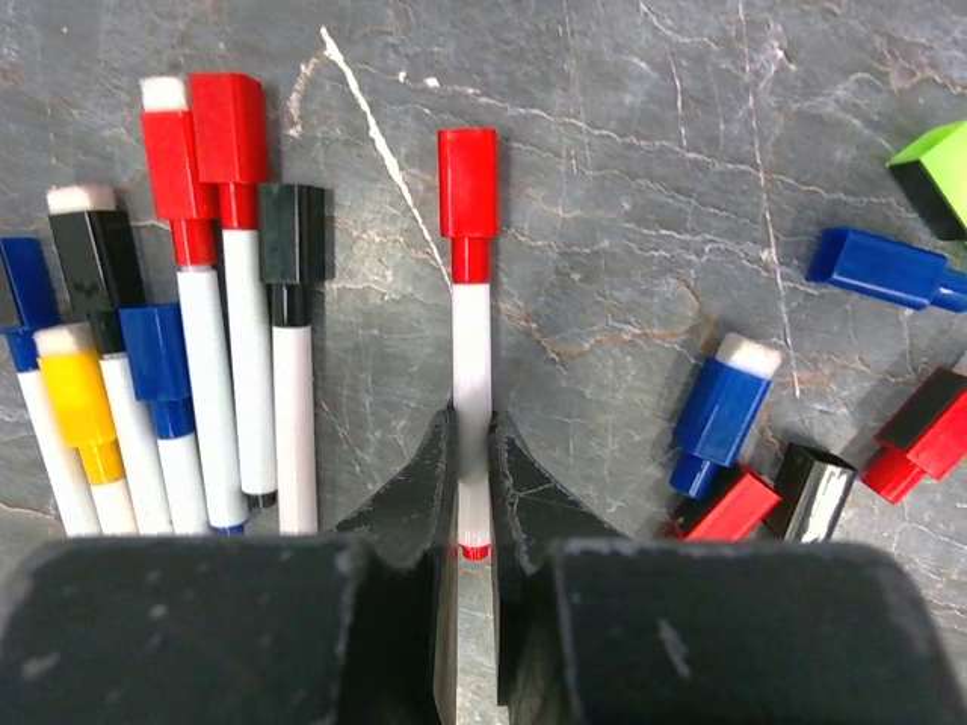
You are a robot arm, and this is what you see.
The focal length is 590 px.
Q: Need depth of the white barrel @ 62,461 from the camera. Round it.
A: Maybe 15 centimeters.
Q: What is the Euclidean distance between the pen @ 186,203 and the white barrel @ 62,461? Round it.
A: They're about 8 centimeters apart.
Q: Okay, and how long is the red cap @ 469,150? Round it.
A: Around 3 centimeters, longest side.
